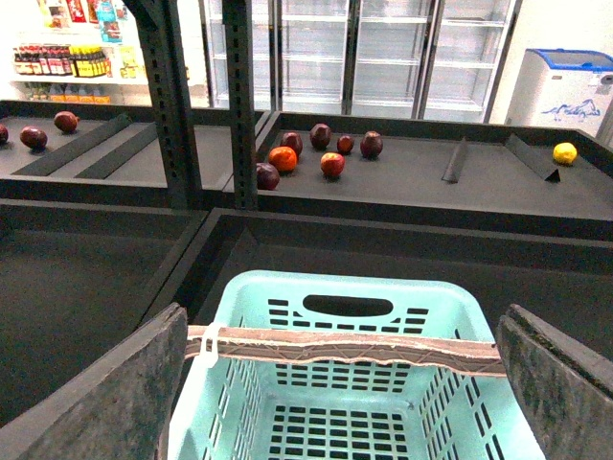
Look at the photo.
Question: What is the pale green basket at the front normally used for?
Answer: Carrying items while shopping

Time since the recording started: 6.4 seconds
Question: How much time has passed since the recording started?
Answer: 6.4 seconds have passed since the recording started.

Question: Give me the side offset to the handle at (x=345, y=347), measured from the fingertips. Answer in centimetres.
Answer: right: 1.4 centimeters

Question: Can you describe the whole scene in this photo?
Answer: A pale green basket with a brownish-pink bar across it sits in the foreground, between two grey gripper parts. Behind it are dark display counters with round red, orange and yellow items on them. Further back are shelves of colorful bottles and a white-framed unit with clear panels.

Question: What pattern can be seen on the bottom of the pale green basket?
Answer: Rows of small slots

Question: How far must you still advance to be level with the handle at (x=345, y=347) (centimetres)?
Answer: 8.0 centimeters

